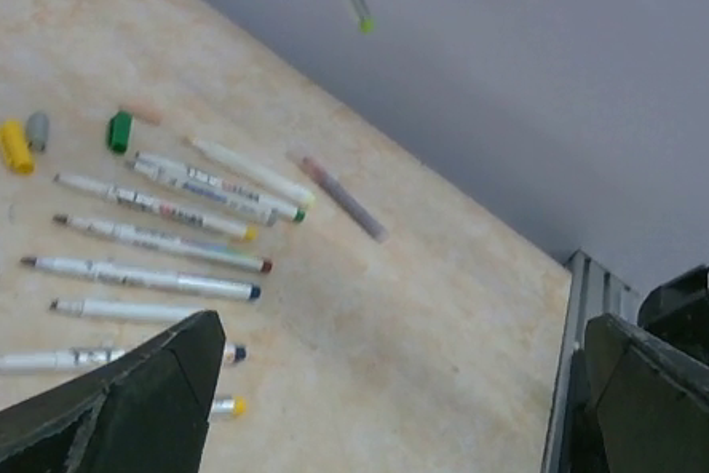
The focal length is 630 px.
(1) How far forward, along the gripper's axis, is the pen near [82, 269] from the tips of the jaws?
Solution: Around 12.8 centimetres forward.
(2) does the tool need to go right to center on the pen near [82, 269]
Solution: No.
